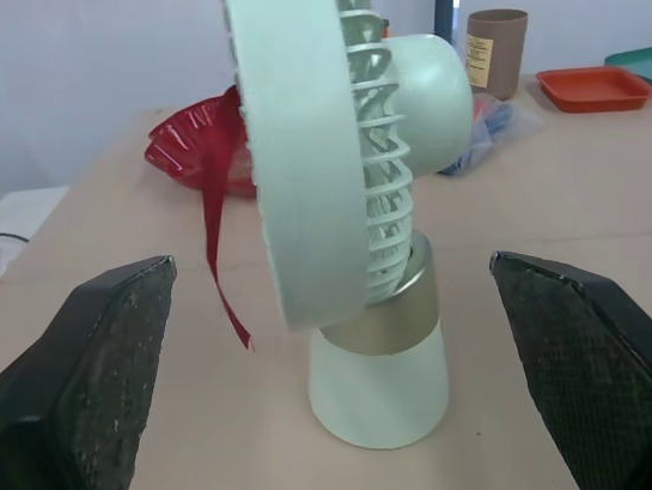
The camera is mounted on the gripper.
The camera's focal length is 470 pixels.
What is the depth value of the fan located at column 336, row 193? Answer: Approx. 4.5 inches
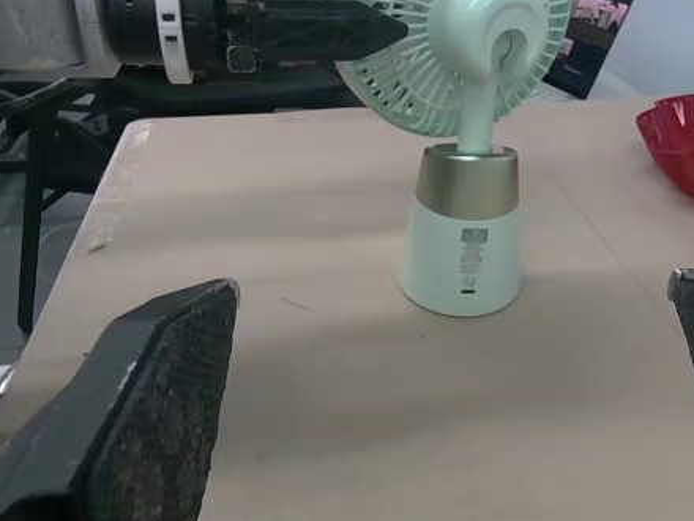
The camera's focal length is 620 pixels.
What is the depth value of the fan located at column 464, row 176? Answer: Approx. 13.2 inches
